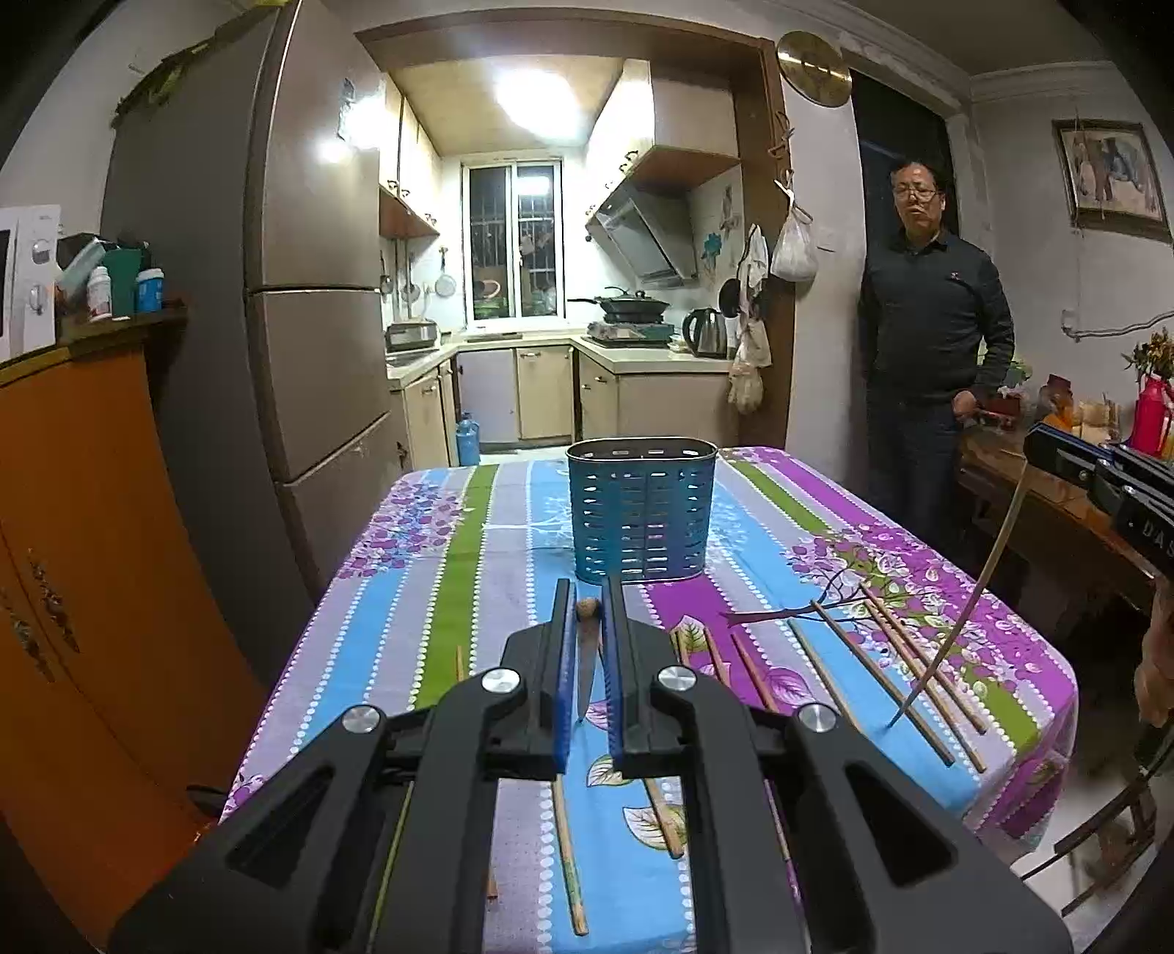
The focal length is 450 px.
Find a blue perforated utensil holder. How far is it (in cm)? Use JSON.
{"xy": [642, 494], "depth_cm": 44.2}
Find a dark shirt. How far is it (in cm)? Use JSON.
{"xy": [931, 303], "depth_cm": 96.4}
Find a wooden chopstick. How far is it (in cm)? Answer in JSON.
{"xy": [866, 660], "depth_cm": 32.7}
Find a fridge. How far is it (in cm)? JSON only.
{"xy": [258, 501], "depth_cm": 69.1}
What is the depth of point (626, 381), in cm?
166.5
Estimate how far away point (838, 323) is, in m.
1.404
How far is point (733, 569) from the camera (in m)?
0.491
